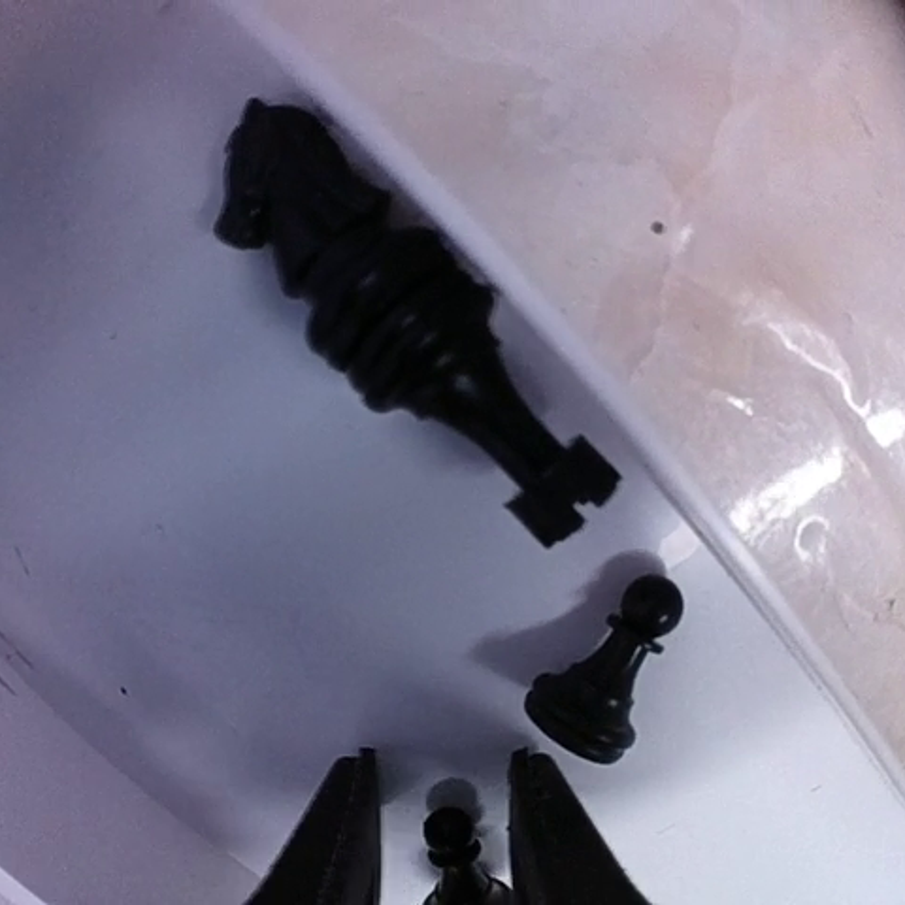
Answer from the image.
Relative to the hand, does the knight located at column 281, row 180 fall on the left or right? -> left
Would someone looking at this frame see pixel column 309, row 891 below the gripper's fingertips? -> yes
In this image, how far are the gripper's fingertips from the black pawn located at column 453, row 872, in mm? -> 19
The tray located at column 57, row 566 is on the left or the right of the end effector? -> left
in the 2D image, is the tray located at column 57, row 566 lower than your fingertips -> no
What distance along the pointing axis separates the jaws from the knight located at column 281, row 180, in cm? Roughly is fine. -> 1
